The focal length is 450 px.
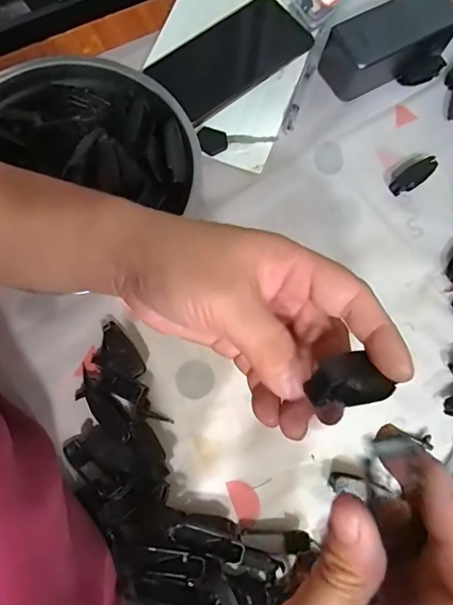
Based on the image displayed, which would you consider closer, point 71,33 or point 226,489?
point 226,489

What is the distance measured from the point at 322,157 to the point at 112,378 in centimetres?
28.2

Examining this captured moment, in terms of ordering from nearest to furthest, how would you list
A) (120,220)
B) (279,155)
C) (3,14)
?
(120,220) < (279,155) < (3,14)

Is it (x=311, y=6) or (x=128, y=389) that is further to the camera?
(x=311, y=6)

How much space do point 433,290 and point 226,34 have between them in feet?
1.051

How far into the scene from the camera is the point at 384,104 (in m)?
0.454

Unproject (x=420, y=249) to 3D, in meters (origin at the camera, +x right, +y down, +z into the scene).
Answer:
(0.181, -0.049, 0.421)

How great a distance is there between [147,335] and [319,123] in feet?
0.869

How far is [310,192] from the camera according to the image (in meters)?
0.422

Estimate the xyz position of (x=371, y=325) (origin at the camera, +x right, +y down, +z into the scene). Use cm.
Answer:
(6.0, 1.0, 18.5)

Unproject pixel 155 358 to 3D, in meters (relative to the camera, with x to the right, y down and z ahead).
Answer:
(-0.060, 0.047, 0.377)

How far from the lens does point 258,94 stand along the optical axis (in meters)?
0.441

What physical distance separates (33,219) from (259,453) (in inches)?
9.98

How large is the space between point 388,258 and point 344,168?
9.7 centimetres

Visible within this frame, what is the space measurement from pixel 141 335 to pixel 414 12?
39.3 cm

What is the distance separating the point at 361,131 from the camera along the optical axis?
17.52 inches

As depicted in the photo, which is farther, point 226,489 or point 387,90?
point 387,90

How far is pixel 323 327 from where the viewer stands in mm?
211

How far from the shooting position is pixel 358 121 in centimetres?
44.7

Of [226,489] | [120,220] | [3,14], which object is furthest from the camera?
[3,14]

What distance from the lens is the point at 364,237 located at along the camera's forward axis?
41.9cm

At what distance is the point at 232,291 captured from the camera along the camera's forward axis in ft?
0.586

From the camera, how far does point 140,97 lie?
1.231 feet
